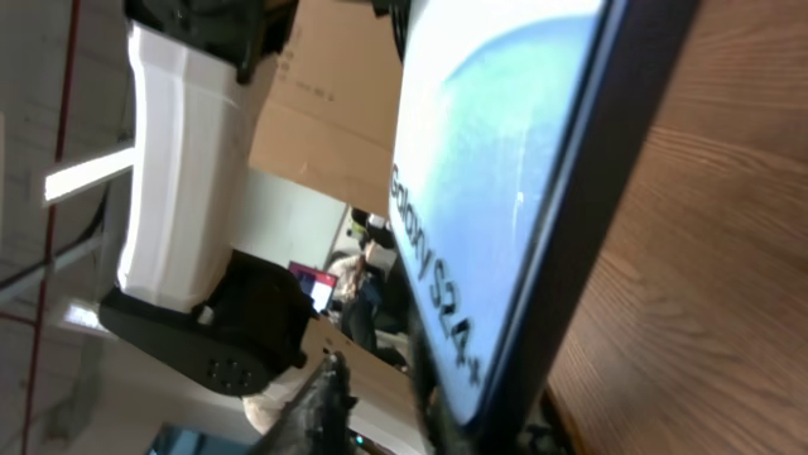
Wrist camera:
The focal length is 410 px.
> Which side would I find the spot seen at (506, 164) on relative to my fingers, left or right? Answer in JSON.
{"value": "right"}
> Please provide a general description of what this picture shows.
The picture shows a tilted close-up view of a box labelled "Galaxy S24+" beside a brown wood-grain surface, with white and black robotic equipment, cardboard and a cluttered room in the background.
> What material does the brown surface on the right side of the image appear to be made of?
Wood or wood-effect laminate
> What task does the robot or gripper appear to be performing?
Handling a boxed product
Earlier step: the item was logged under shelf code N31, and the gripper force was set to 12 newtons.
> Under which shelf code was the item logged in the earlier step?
The item was logged under shelf code N31.
